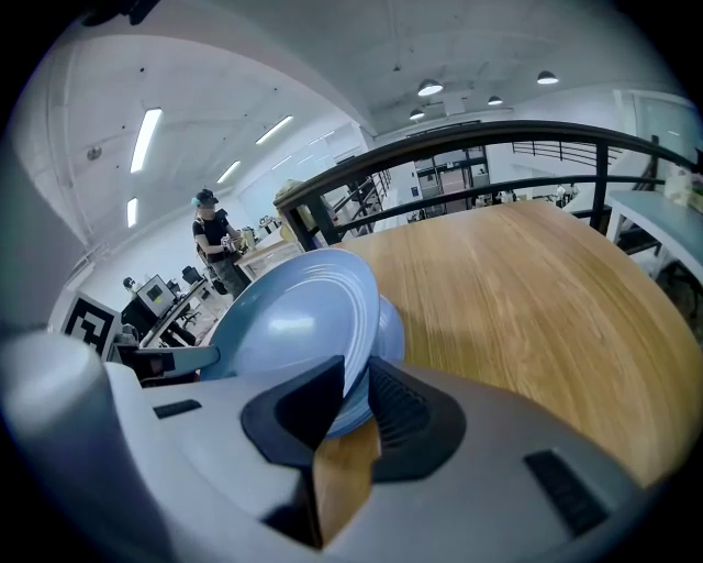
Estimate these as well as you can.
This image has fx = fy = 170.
How much distance separates the camera from the spot at pixel [436, 236] in centimeters?
39.2 centimetres
How much distance separates the camera from the spot at pixel [484, 322] in centimeters?
18.4 centimetres
How much distance separates the camera from the held plate @ [291, 330] in centimeters?
18.1 centimetres
How much distance separates the camera from the spot at pixel [435, 218] in centimeters?
48.0 centimetres
How much distance separates the camera from the spot at pixel [447, 331] in centimeters?
20.0 centimetres
How much distance separates the camera from the spot at pixel [244, 191] in centimeters?
467.3 centimetres
Can you tell how far the spot at pixel [215, 337] is from the camera in centimeters?
17.4 centimetres
